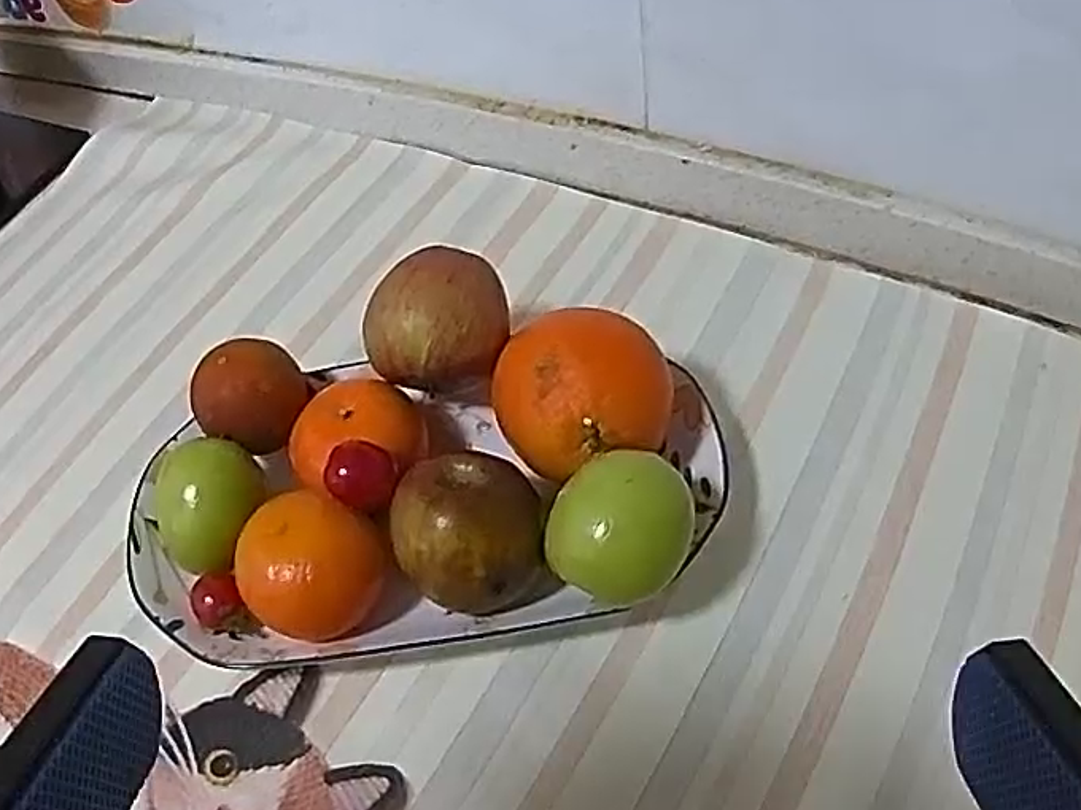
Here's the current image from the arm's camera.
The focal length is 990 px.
Q: Can you estimate how wide the green fruit at (617, 540) actually is? Answer in centimeters.
A: around 5.4 cm
Q: For this image, determine the depth of the green fruit at (617, 540). Answer in centimeters.
A: around 36.4 cm
Q: I'm wondering how far the fruit bowl at (404, 626) is from the green fruit at (617, 540). Answer in centimeters.
A: around 10.5 cm
Q: Quick one: depth of the fruit bowl? Answer in centimeters.
A: around 40.4 cm
